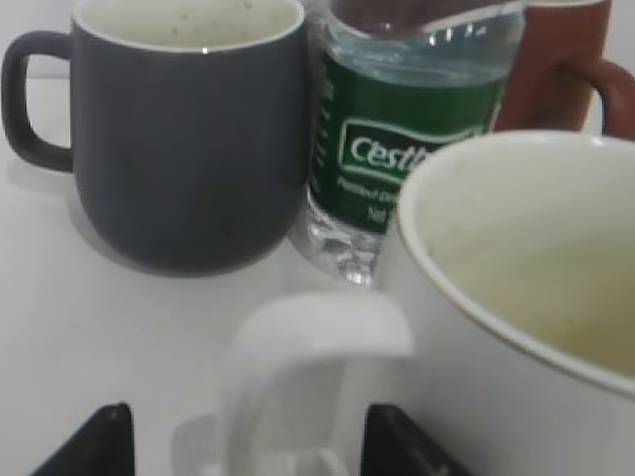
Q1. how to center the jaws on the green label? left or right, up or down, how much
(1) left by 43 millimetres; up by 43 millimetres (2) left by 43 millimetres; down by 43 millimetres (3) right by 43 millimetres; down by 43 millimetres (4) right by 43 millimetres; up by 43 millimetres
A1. (4) right by 43 millimetres; up by 43 millimetres

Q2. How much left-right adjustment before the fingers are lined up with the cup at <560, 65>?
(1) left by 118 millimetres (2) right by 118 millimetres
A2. (2) right by 118 millimetres

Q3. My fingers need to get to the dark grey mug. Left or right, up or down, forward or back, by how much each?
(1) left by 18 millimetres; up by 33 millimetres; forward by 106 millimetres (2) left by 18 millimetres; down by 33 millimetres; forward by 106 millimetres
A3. (1) left by 18 millimetres; up by 33 millimetres; forward by 106 millimetres

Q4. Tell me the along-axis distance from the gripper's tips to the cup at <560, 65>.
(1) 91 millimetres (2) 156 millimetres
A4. (2) 156 millimetres

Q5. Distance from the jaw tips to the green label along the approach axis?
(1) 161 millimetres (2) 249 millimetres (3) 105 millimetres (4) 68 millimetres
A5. (3) 105 millimetres

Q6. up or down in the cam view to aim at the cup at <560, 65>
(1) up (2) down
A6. (1) up

